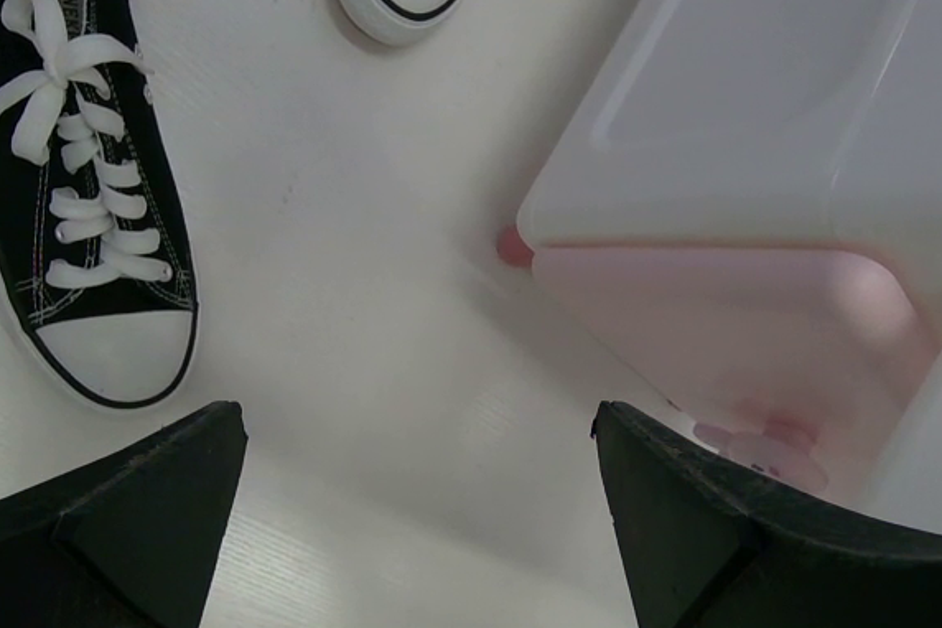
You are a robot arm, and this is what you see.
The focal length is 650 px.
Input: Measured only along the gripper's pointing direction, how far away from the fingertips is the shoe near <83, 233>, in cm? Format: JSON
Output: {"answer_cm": 13.1}
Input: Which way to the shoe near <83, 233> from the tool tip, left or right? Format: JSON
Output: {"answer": "left"}
